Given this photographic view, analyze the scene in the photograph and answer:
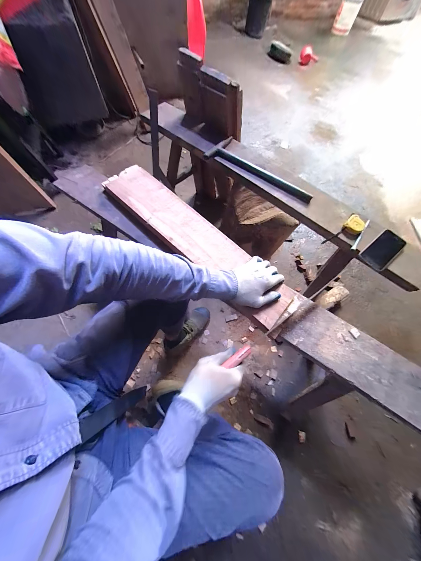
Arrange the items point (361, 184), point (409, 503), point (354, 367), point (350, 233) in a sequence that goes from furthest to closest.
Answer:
point (361, 184)
point (409, 503)
point (350, 233)
point (354, 367)

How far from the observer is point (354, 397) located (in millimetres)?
845

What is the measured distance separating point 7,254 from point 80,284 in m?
0.08

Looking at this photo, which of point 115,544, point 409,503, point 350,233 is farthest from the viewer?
point 409,503

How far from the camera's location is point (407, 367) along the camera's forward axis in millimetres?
435

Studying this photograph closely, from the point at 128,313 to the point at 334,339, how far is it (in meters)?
0.50

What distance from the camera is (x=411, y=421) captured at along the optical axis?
388 mm

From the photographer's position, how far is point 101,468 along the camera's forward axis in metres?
0.32

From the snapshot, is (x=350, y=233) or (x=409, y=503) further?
(x=409, y=503)

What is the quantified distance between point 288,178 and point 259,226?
0.20 meters

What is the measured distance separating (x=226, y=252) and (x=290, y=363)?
685 mm

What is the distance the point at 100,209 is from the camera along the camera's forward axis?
572mm

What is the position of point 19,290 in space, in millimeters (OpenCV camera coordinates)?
(-221, 11, 216)

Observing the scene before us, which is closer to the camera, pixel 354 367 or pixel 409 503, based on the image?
pixel 354 367

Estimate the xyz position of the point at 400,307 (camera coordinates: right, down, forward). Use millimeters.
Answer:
(1029, 145, 1009)

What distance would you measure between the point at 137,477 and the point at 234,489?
211mm

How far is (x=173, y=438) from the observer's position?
26.1 centimetres

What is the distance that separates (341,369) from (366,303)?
840 millimetres

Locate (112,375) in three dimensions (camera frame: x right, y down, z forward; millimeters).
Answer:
(-228, 222, 433)

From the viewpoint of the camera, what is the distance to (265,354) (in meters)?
0.87

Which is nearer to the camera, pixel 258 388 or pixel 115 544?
pixel 115 544

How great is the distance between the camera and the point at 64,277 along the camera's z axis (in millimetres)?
242

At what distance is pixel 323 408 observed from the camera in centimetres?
84.5
